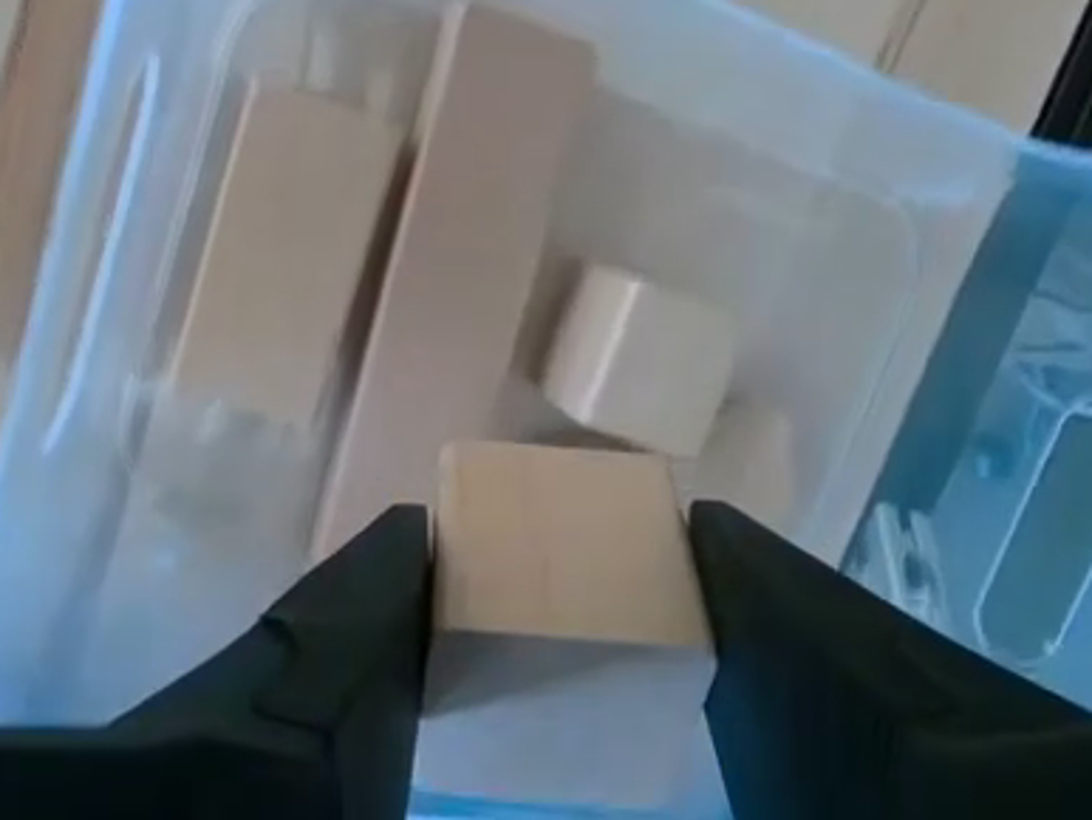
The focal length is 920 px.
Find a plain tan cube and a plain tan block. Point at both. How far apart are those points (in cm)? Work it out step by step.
Plain tan cube: pixel (570, 654), depth ≈ 9.2 cm
Plain tan block: pixel (646, 343), depth ≈ 18.1 cm
Offset across the image ≈ 4.3 cm
Depth offset = 18.1 - 9.2 = 8.9 cm
Straight-line distance = sqrt(offset across the image^2 + depth offset^2) = sqrt(4.3^2 + 8.9^2) = 9.9 cm
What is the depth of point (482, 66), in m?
0.177
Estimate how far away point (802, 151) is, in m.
0.218
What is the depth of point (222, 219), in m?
0.173
